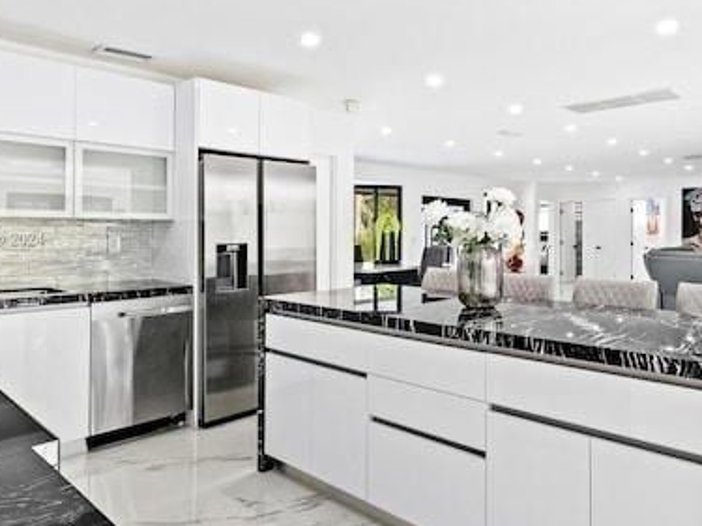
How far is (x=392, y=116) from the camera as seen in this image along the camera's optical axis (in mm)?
6110

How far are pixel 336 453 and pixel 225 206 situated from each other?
1.97 m

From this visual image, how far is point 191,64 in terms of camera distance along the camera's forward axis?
4327 mm

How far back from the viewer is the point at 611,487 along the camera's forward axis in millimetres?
1775

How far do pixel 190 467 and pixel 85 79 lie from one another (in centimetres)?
241

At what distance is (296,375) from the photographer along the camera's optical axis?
305cm

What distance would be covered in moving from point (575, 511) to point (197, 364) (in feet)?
9.23

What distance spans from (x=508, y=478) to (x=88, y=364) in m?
2.63

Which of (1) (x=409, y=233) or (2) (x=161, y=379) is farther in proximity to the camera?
(1) (x=409, y=233)

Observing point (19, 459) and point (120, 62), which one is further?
point (120, 62)

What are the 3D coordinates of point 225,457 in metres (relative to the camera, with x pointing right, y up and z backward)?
(-0.70, -1.10, -3.56)

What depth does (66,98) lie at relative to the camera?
12.5 feet

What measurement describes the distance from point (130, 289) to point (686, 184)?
11.8 metres

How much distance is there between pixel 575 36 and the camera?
11.6 ft

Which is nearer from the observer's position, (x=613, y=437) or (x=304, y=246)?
(x=613, y=437)

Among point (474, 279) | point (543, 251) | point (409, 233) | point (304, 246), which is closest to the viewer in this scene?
point (474, 279)

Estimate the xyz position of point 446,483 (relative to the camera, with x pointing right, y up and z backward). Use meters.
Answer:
(0.37, -0.83, -2.29)

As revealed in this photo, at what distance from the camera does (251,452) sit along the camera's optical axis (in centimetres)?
363

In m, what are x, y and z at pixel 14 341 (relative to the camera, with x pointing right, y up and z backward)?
(-1.78, -0.41, -3.43)

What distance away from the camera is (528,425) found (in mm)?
1994

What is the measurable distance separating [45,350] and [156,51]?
198 cm

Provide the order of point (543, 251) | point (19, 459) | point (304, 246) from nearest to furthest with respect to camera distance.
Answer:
point (19, 459), point (304, 246), point (543, 251)

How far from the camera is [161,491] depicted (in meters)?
3.13
